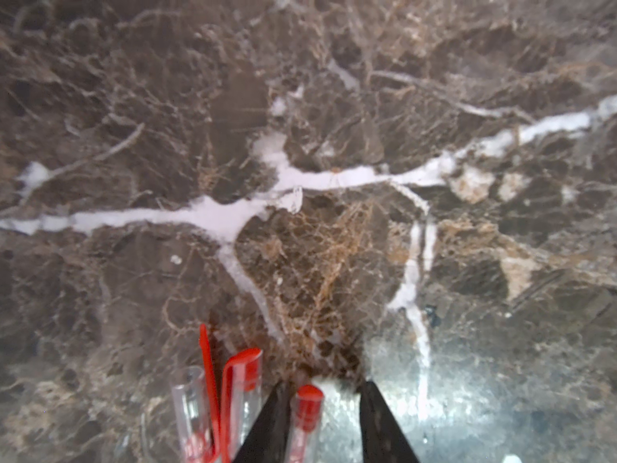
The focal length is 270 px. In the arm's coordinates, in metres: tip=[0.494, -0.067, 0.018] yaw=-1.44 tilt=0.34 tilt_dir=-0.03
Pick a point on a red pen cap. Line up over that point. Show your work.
Red pen cap: pixel (308, 394)
Where the gripper would land: (325, 387)
Offset right in the picture ≈ -0.006 m
Offset up in the picture ≈ 0.000 m
Picture right, in the arm's axes = (cos(yaw), sin(yaw)) = (cos(-1.44), sin(-1.44)) = (0.130, -0.991)
Picture up, in the arm's axes = (-sin(yaw), cos(yaw)) = (0.991, 0.130)
Move = offset right × picture right + offset up × picture up = -0.006 × (0.130, -0.991) + 0.000 × (0.991, 0.130) = (-0.001, 0.006) m
Goal = tip + move = (0.494, -0.067) + (-0.001, 0.006) = (0.493, -0.061) m
Distance to move = √((-0.001)² + 0.006²) = 0.006 m
Lined up already (within 0.02 m)? 0.006 < 0.02, so yes
